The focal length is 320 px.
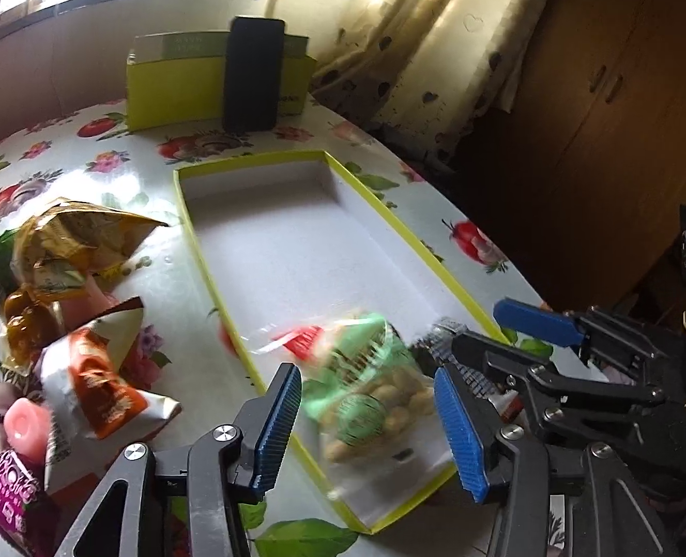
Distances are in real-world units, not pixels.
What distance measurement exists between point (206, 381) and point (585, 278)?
37.97 inches

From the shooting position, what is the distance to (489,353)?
135 mm

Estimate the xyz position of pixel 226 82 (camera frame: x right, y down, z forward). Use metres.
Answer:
(-0.150, -0.245, 0.325)

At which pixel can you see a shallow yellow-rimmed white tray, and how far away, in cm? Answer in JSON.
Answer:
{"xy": [421, 246], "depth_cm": 24.0}

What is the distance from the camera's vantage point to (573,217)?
2.350 feet

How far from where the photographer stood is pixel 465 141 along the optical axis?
3.016ft

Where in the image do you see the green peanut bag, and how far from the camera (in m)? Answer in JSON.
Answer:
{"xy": [372, 387], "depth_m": 0.138}

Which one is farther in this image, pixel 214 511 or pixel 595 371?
pixel 595 371

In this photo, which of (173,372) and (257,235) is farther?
(257,235)

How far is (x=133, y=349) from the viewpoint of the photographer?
15.9cm

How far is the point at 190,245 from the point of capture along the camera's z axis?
21.9 centimetres

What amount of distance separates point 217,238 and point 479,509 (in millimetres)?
265

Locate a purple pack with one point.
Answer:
(10, 497)

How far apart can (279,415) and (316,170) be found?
266 millimetres

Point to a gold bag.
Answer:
[77, 243]

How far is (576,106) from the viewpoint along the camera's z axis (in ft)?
2.00

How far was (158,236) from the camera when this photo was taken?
221mm

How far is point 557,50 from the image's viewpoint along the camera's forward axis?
0.58 m

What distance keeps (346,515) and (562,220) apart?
93.2 centimetres

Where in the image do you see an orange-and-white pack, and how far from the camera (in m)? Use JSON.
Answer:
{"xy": [103, 382], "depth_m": 0.095}

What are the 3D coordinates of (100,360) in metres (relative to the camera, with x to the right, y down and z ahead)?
(-0.103, 0.033, 0.101)

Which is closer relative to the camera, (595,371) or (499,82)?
(595,371)
